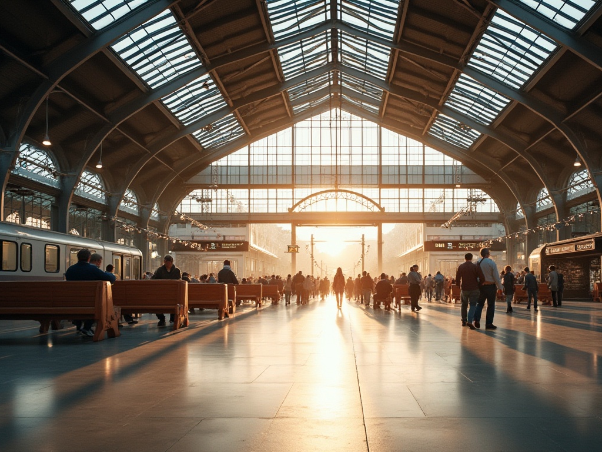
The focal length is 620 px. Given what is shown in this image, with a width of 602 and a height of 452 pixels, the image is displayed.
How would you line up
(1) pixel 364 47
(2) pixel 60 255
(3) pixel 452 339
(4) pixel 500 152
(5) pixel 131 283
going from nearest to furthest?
(3) pixel 452 339, (5) pixel 131 283, (2) pixel 60 255, (1) pixel 364 47, (4) pixel 500 152

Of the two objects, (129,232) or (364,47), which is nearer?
(364,47)

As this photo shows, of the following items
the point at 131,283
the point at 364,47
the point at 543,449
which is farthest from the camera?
the point at 364,47

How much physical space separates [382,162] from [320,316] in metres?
29.6

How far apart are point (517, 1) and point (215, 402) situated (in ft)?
64.6

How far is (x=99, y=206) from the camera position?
35.7m

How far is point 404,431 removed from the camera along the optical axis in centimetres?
359

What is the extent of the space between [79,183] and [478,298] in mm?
25595

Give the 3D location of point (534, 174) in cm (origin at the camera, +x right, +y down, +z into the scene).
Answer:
(1483, -327, 3874)

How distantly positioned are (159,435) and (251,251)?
5712 cm

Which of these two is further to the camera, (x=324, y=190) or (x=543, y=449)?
(x=324, y=190)

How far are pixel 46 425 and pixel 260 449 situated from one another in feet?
4.77

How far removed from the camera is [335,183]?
44273mm

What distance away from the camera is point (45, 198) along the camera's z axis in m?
29.7

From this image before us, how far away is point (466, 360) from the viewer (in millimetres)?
6777

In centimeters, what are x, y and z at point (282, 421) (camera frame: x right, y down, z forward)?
(-11, 121, 388)

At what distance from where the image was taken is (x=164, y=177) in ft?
137

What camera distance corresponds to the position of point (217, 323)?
43.8 ft

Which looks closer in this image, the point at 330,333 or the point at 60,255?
the point at 330,333

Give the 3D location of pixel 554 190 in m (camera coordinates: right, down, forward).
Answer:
(14.22, -1.96, 34.18)

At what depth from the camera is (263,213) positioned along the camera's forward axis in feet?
149

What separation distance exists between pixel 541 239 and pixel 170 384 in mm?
38510

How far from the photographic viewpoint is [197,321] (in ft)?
46.9
